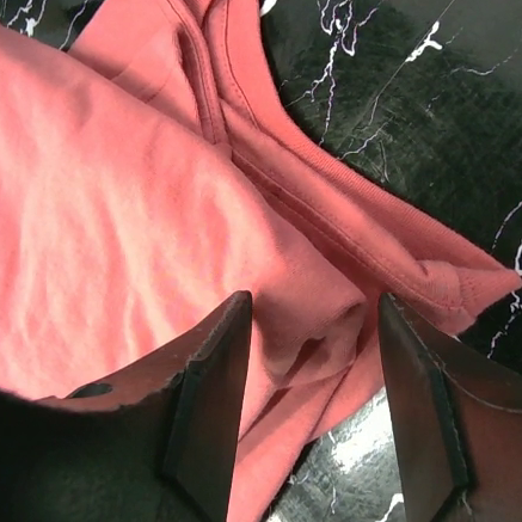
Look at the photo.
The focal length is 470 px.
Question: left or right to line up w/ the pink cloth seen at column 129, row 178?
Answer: It's left for the pink cloth seen at column 129, row 178.

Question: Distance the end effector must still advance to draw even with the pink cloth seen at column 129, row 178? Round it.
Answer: It's 4 centimeters.

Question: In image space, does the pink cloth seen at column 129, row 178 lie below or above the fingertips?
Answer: In the frame, the pink cloth seen at column 129, row 178 is above the fingertips.

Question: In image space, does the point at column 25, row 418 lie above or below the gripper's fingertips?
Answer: The point at column 25, row 418 appears below the gripper's fingertips in the frame.

